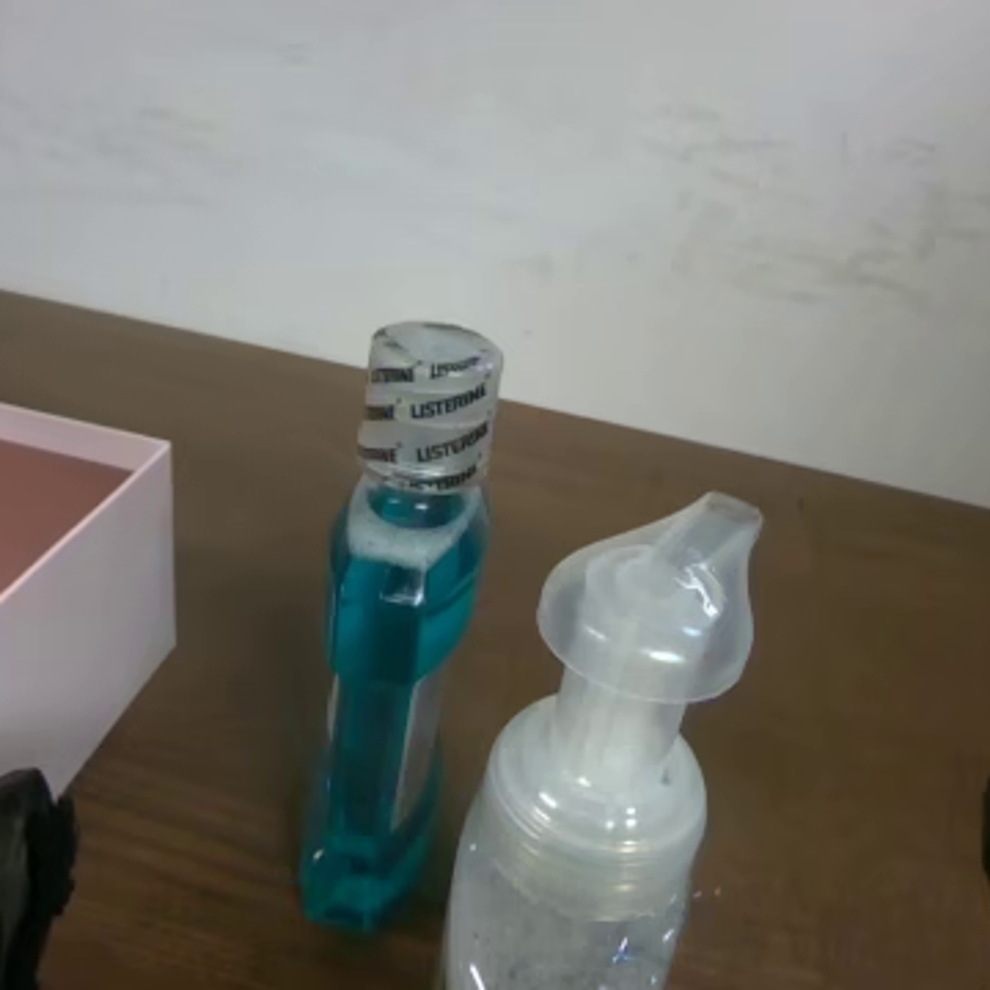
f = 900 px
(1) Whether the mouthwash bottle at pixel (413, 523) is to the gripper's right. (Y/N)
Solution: N
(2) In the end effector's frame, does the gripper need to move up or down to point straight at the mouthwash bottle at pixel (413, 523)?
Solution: down
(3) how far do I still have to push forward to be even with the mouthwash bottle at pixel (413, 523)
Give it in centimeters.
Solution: 11.5
